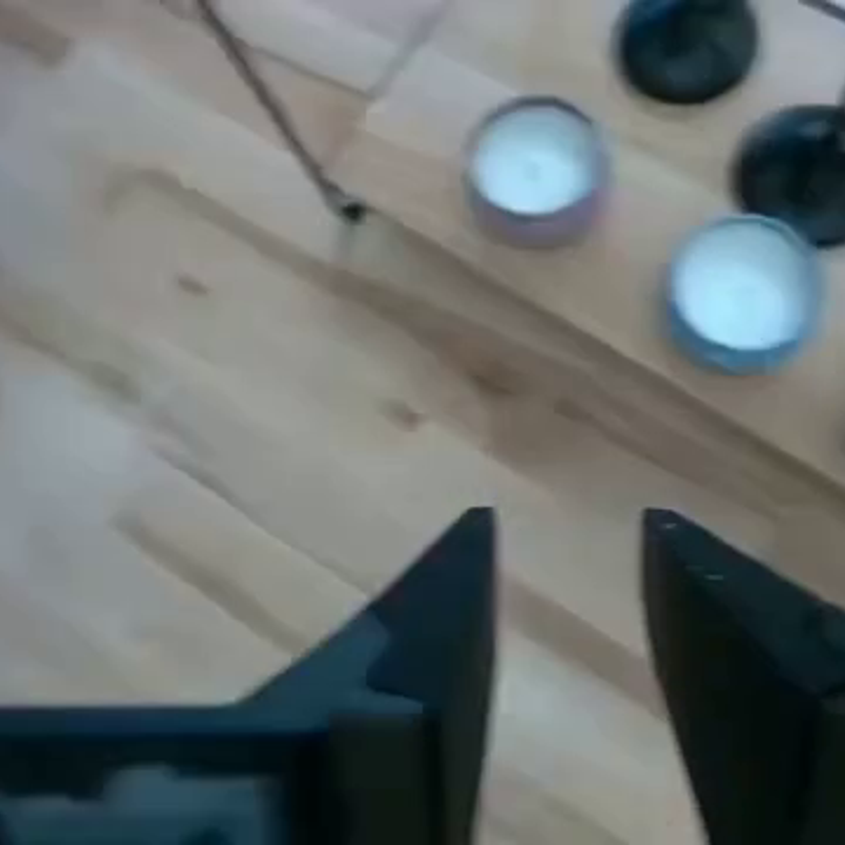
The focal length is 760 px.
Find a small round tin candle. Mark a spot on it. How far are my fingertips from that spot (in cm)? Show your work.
Where the fingertips would meet: pixel (587, 546), depth ≈ 10.9 cm
Small round tin candle: pixel (541, 160), depth ≈ 34.0 cm
Ahead = object depth − fingertip depth = 34.0 − 10.9 = 23.1 cm
Right of the fingertips ≈ 0.2 cm
Down from the fingertips ≈ -13.3 cm
Total distance = √(ahead² + right² + down²) = √(23.1² + 0.2² + (-13.3)²) = 26.7 cm
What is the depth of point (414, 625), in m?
0.07
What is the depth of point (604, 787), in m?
0.34
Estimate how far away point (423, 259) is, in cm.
40.9
